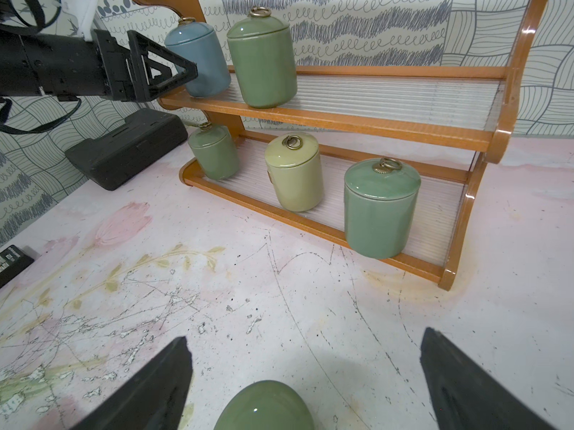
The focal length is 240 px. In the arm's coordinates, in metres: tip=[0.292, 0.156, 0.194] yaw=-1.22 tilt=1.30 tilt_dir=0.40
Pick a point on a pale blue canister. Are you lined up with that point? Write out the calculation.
Pale blue canister: at (191, 41)
Going straight down, the gripper lands at: (338, 428)
Error right in the picture ≈ -0.151 m
Error up in the picture ≈ 0.358 m
Picture right, in the arm's axes = (cos(yaw), sin(yaw)) = (cos(-1.22), sin(-1.22)) = (0.344, -0.939)
Picture up, in the arm's axes = (-sin(yaw), cos(yaw)) = (0.939, 0.344)
Move = error right × picture right + error up × picture up = -0.151 × (0.344, -0.939) + 0.358 × (0.939, 0.344) = (0.284, 0.265) m
Goal = tip + move = (0.292, 0.156) + (0.284, 0.265) = (0.576, 0.421) m
Distance to move = √(0.284² + 0.265²) = 0.388 m
Lined up (within 0.02 m)? 0.388 ≥ 0.02, so no
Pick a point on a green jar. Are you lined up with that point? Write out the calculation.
Green jar: at (258, 38)
Going straight down, the gripper lands at: (338, 428)
Error right in the picture ≈ -0.041 m
Error up in the picture ≈ 0.266 m
Picture right, in the arm's axes = (cos(yaw), sin(yaw)) = (cos(-1.22), sin(-1.22)) = (0.344, -0.939)
Picture up, in the arm's axes = (-sin(yaw), cos(yaw)) = (0.939, 0.344)
Move = error right × picture right + error up × picture up = -0.041 × (0.344, -0.939) + 0.266 × (0.939, 0.344) = (0.236, 0.130) m
Goal = tip + move = (0.292, 0.156) + (0.236, 0.130) = (0.528, 0.286) m
Distance to move = √(0.236² + 0.130²) = 0.269 m
Lined up (within 0.02 m)? 0.269 ≥ 0.02, so no
